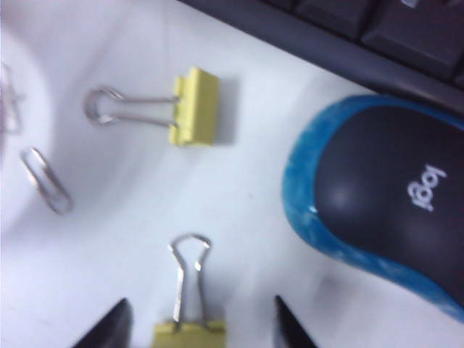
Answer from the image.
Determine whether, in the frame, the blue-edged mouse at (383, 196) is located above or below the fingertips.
above

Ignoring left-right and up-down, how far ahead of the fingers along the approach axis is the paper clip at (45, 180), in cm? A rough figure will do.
4

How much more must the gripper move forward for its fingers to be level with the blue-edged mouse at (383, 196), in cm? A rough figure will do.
1

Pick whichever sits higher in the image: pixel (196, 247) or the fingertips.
pixel (196, 247)

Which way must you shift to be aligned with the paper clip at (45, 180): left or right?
left

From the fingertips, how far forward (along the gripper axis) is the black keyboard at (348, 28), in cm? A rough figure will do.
6

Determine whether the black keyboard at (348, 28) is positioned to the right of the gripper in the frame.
yes

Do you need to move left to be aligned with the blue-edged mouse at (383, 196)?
no

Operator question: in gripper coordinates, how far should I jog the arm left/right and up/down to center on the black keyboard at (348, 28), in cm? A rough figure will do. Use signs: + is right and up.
[4, 7]

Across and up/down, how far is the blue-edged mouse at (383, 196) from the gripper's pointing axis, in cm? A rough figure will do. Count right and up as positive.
[5, 3]

